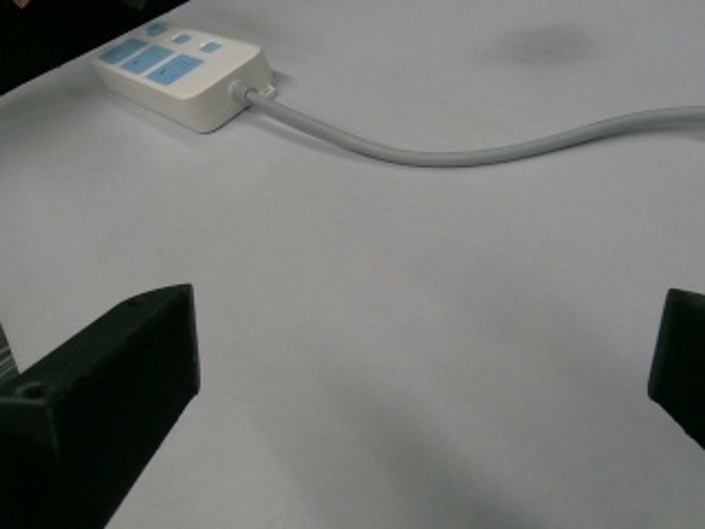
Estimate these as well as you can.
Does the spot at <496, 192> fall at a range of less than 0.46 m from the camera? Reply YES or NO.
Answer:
YES
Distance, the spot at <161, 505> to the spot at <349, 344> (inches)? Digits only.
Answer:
3.5
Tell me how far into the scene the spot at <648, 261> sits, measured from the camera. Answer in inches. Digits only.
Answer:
7.1
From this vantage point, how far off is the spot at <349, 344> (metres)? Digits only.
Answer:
0.196
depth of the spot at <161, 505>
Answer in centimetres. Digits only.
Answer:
17.5
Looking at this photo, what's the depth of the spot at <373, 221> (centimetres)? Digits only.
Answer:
23.6
